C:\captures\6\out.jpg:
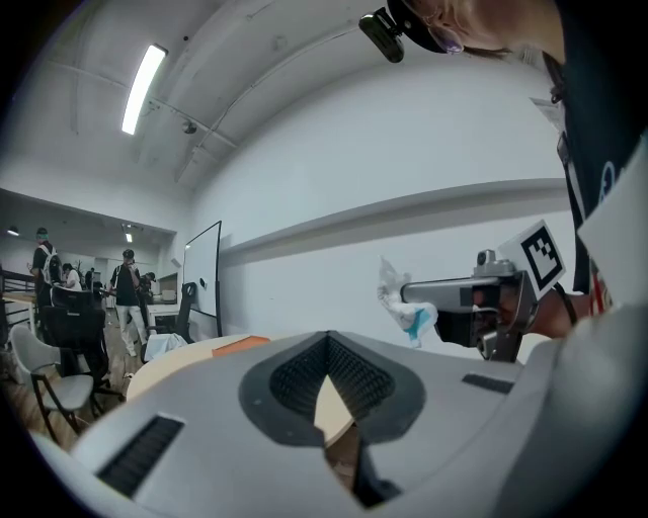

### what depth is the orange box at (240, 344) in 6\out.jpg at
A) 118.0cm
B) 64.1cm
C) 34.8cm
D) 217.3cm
B) 64.1cm

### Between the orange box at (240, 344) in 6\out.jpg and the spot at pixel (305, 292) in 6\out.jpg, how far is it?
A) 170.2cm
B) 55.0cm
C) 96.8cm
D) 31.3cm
B) 55.0cm

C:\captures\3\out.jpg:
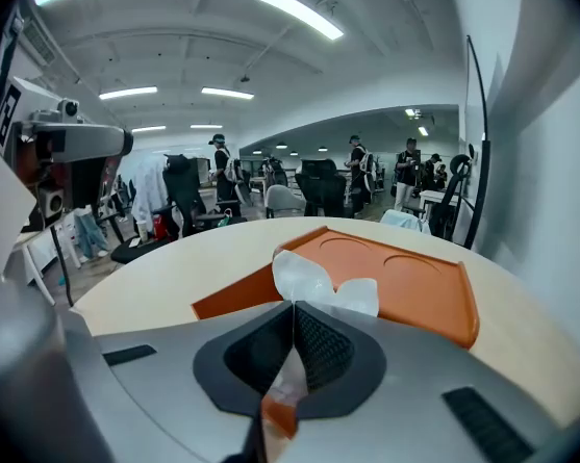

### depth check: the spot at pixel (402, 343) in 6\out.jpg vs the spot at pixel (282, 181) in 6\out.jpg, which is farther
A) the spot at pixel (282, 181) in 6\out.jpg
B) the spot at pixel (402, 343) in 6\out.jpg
A) the spot at pixel (282, 181) in 6\out.jpg

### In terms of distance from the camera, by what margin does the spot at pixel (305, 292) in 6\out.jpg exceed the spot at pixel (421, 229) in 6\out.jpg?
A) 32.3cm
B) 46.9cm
A) 32.3cm

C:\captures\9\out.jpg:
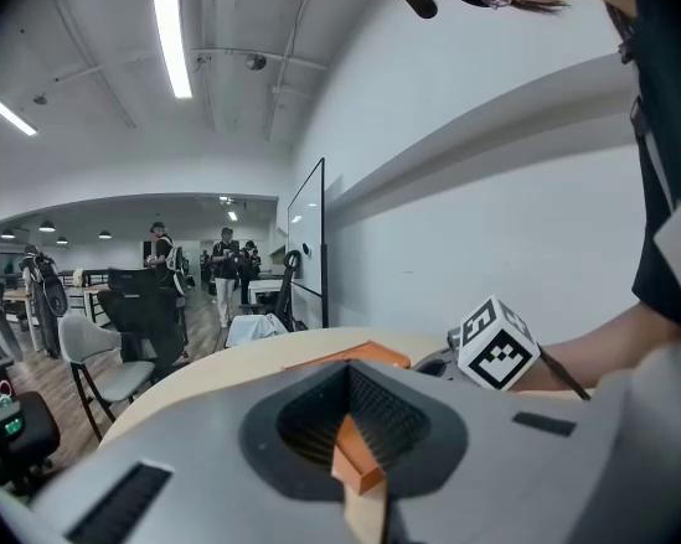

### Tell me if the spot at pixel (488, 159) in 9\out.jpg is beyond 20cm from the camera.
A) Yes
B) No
A) Yes

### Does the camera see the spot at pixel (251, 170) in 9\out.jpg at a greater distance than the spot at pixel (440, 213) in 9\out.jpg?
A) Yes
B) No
A) Yes

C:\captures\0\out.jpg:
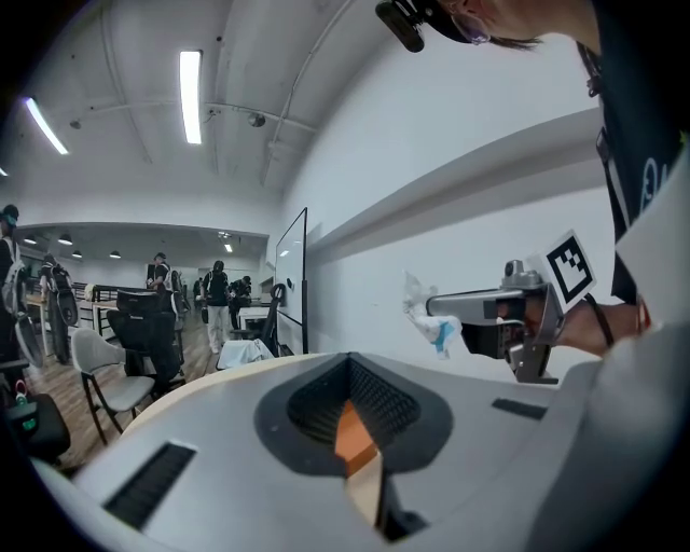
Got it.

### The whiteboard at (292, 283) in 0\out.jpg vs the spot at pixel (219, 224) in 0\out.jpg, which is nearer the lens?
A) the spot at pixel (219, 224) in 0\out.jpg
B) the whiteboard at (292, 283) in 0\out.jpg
B) the whiteboard at (292, 283) in 0\out.jpg

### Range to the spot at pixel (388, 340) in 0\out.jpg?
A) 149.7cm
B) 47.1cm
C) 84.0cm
C) 84.0cm

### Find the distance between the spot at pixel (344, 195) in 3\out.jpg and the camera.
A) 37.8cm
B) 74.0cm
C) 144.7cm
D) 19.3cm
C) 144.7cm

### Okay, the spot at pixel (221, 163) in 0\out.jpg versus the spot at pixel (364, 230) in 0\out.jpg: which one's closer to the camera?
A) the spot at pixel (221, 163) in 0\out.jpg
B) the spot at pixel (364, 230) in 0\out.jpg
B) the spot at pixel (364, 230) in 0\out.jpg

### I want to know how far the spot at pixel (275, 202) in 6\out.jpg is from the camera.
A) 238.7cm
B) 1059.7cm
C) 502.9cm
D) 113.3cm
D) 113.3cm

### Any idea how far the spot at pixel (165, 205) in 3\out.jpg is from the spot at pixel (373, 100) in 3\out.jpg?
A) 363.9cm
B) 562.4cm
A) 363.9cm

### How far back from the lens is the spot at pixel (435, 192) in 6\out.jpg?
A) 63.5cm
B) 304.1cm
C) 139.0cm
A) 63.5cm

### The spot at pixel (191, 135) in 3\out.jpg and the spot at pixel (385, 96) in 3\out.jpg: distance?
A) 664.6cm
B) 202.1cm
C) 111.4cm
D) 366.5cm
A) 664.6cm

